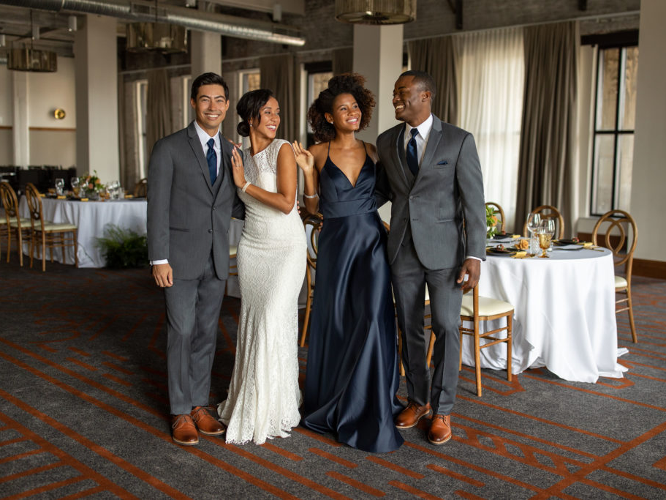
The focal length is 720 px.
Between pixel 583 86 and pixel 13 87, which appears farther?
pixel 13 87

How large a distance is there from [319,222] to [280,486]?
7.79 feet

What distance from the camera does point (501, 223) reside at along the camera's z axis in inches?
273

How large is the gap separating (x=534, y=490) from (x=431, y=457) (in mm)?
511

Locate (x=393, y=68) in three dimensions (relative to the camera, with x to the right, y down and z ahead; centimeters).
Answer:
(91, -272, 1084)

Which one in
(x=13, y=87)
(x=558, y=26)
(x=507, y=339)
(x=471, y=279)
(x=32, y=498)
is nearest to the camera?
(x=32, y=498)

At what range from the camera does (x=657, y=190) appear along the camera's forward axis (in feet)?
28.4

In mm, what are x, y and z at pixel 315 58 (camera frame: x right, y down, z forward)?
(-357, -3875, 14660)

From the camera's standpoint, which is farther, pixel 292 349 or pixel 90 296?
pixel 90 296

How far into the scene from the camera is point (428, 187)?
11.5 ft

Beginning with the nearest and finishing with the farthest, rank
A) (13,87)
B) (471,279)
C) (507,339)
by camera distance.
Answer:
(471,279), (507,339), (13,87)

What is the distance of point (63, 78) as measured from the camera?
21.9 meters

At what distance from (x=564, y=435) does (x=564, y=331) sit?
1130 mm

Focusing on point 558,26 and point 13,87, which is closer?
point 558,26

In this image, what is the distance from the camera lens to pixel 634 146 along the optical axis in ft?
29.0

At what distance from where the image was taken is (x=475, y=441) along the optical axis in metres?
3.60

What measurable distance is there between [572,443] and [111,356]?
10.2 ft

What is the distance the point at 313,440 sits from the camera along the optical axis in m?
3.59

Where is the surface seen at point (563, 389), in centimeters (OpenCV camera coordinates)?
(142, 86, 449)

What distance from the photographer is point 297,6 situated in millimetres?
14464

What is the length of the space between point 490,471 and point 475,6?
10124mm

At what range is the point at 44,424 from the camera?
376cm

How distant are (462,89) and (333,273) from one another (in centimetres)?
928
